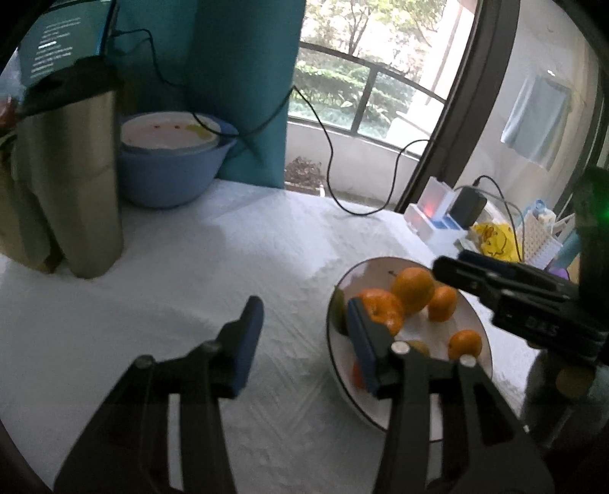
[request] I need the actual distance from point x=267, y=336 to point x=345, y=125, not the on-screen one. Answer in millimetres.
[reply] roughly 1864 millimetres
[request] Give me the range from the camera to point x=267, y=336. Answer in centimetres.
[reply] 16.2 centimetres, roughly.
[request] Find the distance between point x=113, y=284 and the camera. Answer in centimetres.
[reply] Approximately 14.5 centimetres.
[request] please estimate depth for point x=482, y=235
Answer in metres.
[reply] It's roughly 0.307 metres from the lens.
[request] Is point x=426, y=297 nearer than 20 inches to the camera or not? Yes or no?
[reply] yes
